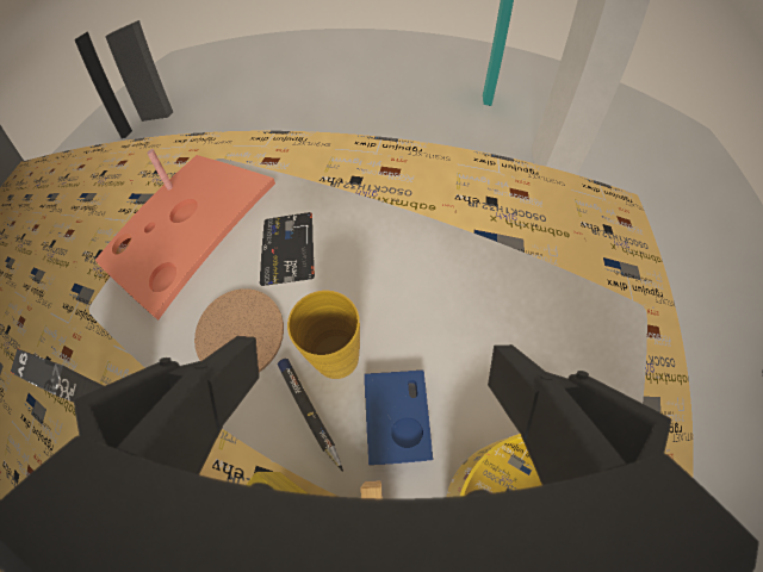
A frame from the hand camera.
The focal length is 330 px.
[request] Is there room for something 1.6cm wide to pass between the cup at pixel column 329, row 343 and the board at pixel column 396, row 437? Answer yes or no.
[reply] no
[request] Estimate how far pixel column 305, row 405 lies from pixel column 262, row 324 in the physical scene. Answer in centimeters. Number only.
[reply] 8.3
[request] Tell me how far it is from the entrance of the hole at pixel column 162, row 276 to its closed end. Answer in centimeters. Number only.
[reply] 0.7
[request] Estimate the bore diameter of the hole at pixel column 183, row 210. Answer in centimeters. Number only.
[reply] 4.0
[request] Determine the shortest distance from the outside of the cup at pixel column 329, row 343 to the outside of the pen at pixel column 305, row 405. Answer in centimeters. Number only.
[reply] 1.6
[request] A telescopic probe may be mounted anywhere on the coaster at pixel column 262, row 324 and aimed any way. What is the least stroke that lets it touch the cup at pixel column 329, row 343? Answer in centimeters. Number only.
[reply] 3.1
